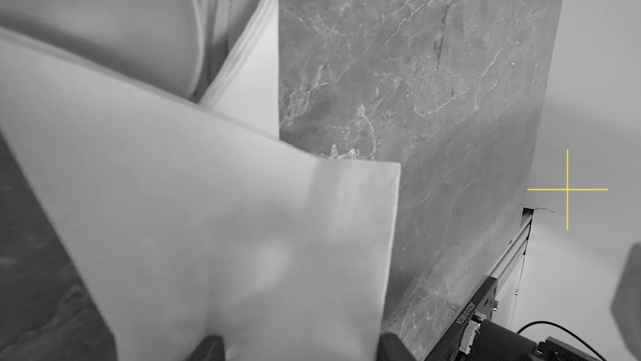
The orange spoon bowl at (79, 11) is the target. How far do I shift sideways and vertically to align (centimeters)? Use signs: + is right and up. (-4.6, +9.2)
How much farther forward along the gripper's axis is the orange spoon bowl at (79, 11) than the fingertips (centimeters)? 1.1
